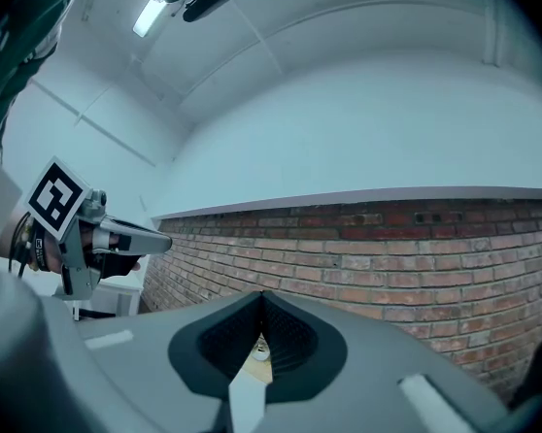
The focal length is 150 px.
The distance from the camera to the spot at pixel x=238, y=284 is 71cm.
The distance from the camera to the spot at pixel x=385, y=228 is 49cm.
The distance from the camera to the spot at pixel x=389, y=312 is 37cm.
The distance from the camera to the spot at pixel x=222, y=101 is 171cm.
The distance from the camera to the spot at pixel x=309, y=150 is 65cm.
